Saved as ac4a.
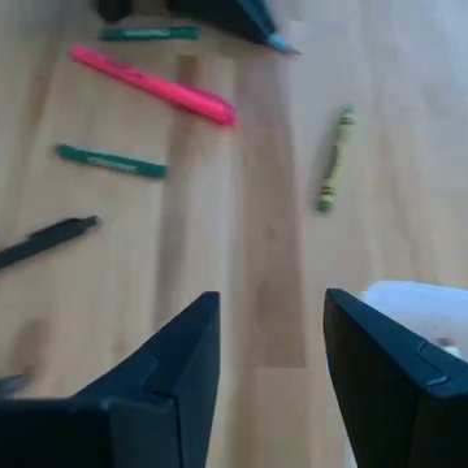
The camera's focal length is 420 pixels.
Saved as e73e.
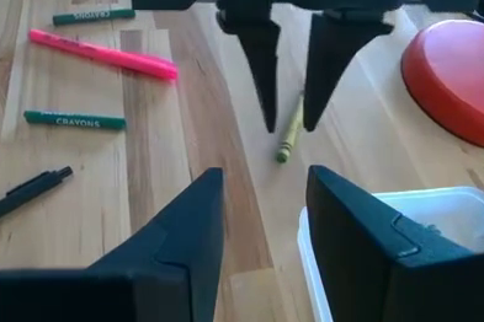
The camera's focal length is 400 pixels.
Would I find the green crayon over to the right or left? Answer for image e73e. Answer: left
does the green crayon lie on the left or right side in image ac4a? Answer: left
